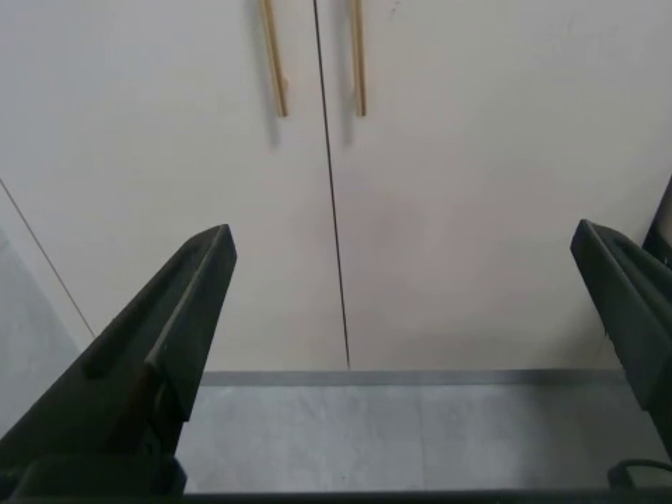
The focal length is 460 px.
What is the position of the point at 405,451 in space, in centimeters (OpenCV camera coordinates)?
(11.7, 33.2, 74.4)

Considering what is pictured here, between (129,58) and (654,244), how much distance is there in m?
0.676

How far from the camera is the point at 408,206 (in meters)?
0.559

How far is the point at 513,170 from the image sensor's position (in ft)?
1.707

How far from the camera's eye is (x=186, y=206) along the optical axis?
577 millimetres

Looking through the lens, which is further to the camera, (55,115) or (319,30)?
(55,115)

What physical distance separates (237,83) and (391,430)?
0.595 metres

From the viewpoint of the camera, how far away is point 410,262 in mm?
613

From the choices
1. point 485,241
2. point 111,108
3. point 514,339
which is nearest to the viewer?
point 111,108

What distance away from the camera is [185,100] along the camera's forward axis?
0.494 m

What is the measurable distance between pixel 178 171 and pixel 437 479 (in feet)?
1.947

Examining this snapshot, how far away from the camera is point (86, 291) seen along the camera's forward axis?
26.71 inches

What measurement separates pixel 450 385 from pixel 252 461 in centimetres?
36.7

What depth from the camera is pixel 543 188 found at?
0.532 metres

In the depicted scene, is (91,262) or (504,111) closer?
(504,111)

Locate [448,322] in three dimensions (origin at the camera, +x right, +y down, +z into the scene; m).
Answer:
(0.173, 0.108, 0.681)

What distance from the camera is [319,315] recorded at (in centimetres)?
68.5

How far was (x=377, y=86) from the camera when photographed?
472mm

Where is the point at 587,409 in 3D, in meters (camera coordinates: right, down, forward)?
(0.447, 0.280, 0.765)

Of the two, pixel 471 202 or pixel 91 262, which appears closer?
pixel 471 202

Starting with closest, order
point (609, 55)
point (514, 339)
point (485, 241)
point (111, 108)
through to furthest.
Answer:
1. point (609, 55)
2. point (111, 108)
3. point (485, 241)
4. point (514, 339)

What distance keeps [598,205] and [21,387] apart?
803 millimetres

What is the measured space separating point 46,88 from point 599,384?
36.77 inches
